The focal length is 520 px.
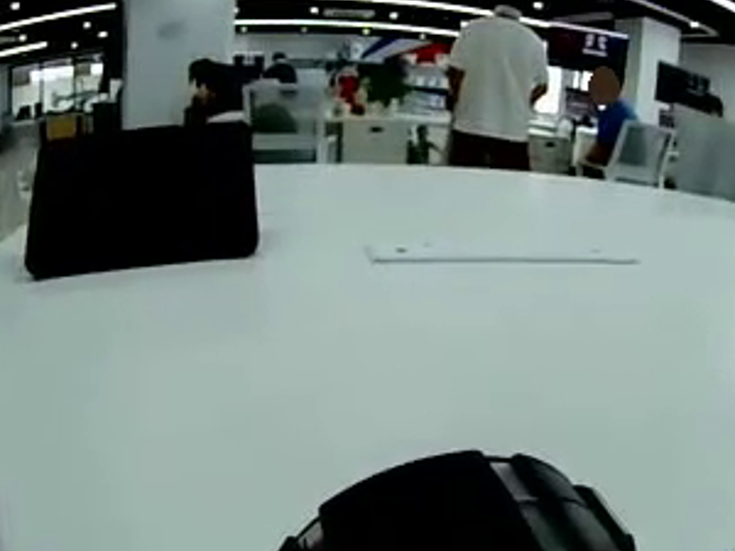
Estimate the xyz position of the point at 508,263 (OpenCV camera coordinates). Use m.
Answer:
(0.133, -0.013, 0.483)

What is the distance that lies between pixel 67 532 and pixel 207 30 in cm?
526.3

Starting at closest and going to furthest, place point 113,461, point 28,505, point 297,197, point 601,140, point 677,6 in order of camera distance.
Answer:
point 28,505 < point 113,461 < point 297,197 < point 601,140 < point 677,6

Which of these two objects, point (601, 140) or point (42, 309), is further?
point (601, 140)

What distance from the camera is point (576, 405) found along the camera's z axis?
0.260 meters

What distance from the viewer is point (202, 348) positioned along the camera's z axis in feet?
1.006

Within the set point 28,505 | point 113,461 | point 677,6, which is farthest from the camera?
point 677,6

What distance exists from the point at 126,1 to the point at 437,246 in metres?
5.275

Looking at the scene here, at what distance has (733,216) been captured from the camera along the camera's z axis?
89.2 cm

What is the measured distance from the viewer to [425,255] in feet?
1.586

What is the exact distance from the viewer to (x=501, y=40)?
2524 mm

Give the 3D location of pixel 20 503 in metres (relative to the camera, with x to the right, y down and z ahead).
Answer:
(-0.153, 0.092, 0.173)

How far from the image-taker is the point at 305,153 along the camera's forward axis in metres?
2.967

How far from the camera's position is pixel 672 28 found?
5217 millimetres

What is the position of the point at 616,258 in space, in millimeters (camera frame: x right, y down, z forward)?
(270, -23, 525)

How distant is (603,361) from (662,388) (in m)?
0.044

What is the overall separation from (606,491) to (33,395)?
0.993ft

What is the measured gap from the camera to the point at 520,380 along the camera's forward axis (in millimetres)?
283

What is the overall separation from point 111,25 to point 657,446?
653.0cm

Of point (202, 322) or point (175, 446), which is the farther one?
point (202, 322)

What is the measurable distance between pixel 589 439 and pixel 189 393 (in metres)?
0.208

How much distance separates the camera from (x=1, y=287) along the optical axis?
0.392 metres
